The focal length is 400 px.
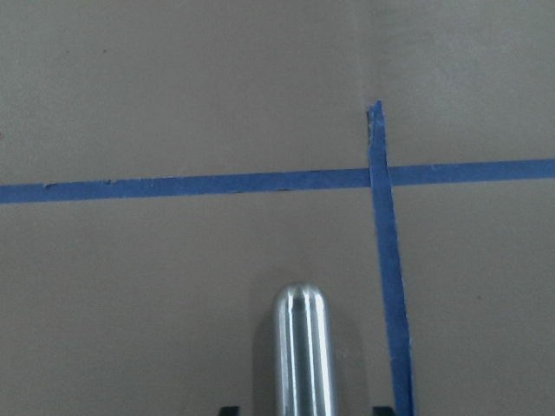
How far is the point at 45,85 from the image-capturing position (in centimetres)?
22.1

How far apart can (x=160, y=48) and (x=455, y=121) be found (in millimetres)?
163

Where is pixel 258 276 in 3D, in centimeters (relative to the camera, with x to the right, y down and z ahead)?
(-0.9, 3.0, 18.7)

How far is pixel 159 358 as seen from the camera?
0.179 meters

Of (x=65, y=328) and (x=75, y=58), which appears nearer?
(x=65, y=328)

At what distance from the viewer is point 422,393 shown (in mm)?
171

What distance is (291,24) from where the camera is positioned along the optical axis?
0.738ft

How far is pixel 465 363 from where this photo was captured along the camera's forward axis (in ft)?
0.570

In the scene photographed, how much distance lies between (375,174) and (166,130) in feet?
0.359

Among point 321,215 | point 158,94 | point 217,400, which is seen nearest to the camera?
point 217,400

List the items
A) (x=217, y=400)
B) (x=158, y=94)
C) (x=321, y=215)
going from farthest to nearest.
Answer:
(x=158, y=94) > (x=321, y=215) > (x=217, y=400)

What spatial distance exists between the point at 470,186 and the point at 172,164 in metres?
0.148

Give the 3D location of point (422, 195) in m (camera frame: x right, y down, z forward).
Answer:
(0.070, -0.007, 0.195)

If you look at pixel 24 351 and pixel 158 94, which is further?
pixel 158 94

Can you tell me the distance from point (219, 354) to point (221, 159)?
0.306ft

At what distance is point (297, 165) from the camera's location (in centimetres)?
20.1

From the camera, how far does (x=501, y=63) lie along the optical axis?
21.3 cm

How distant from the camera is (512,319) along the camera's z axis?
178mm

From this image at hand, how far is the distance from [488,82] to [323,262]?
5.09 inches

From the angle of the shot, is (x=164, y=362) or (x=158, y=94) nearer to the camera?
(x=164, y=362)

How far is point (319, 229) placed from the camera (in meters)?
0.192

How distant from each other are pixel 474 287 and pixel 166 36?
0.674ft

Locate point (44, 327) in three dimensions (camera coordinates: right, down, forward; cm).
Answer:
(-10.7, 5.4, 18.5)
